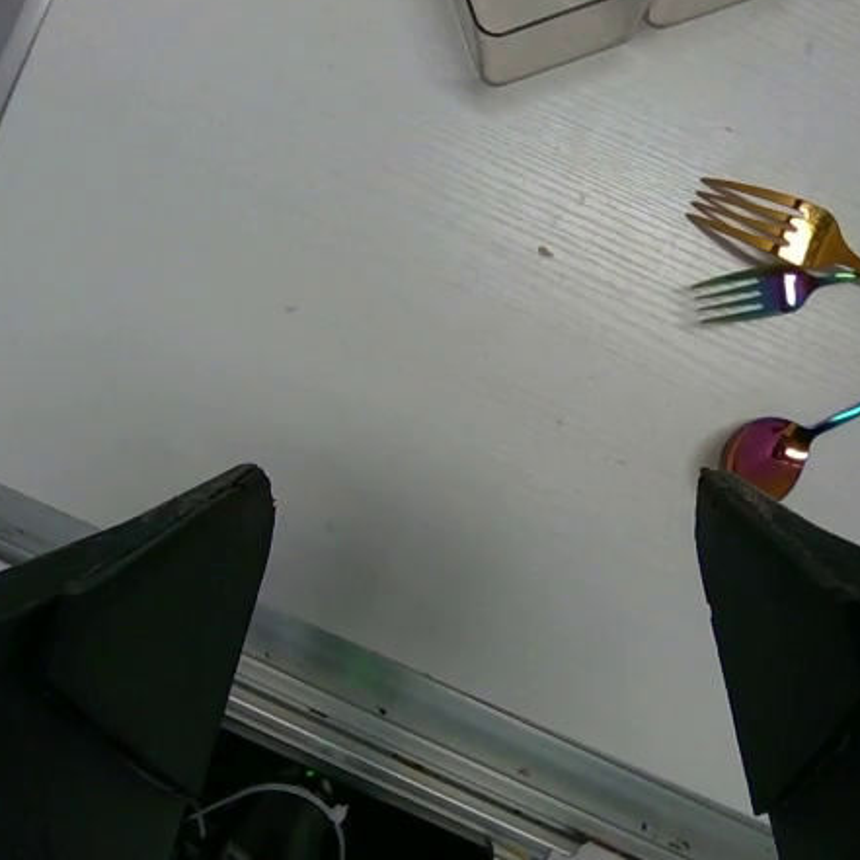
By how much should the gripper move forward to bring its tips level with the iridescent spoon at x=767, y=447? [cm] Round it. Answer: Close to 12 cm.
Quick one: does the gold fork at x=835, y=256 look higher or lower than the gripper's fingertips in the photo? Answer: The gold fork at x=835, y=256 is higher in the photo.
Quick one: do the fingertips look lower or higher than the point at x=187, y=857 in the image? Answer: The fingertips are higher in the image.
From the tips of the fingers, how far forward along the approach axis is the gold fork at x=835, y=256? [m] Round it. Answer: About 0.18 m.
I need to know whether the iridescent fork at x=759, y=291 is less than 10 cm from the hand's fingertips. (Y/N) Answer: N.
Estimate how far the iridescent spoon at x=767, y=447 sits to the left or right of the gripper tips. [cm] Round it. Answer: Around 12 cm to the right.
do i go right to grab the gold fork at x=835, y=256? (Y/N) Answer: Y.
